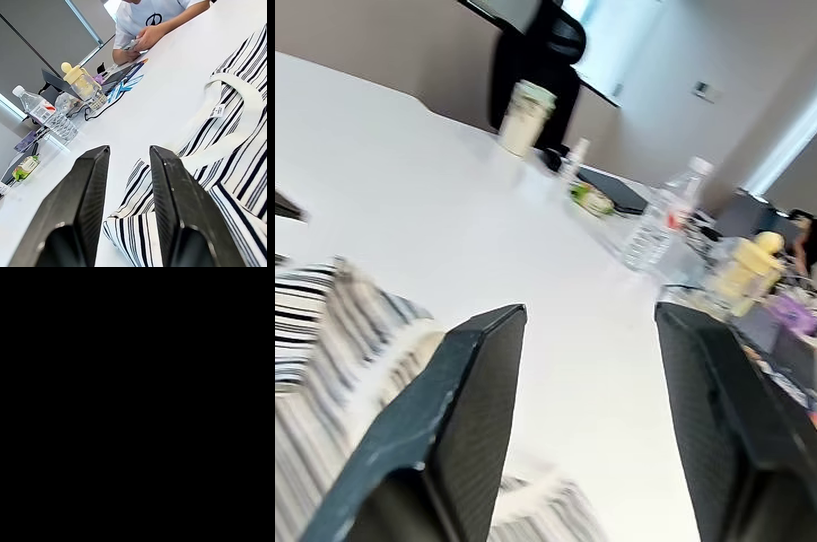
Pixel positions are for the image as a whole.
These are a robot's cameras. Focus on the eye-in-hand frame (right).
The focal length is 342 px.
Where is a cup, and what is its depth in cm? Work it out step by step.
Location: (524, 114)
Edges: (508, 112), (542, 127)
Apparent size = √((542 − 508)² + (127 − 112)²) = 37 px
True size ≈ 8.0 cm
Distance from the camera = focal length × true size ÷ apparent size = 342 × 8.0 ÷ 37 = 73.9 cm
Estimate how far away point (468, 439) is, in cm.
6.2
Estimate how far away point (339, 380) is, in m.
0.21
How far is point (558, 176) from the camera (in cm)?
86.2
